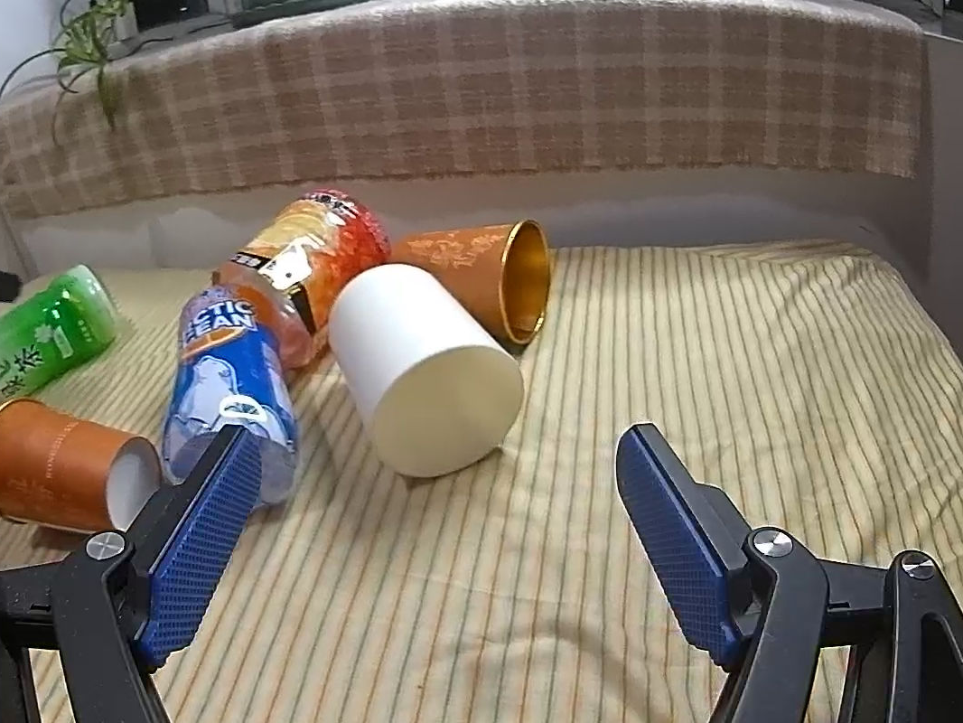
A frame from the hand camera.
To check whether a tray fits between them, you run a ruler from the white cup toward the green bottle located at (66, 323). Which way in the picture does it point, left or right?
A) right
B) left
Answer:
B
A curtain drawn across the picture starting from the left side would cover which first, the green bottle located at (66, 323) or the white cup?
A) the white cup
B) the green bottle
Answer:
B
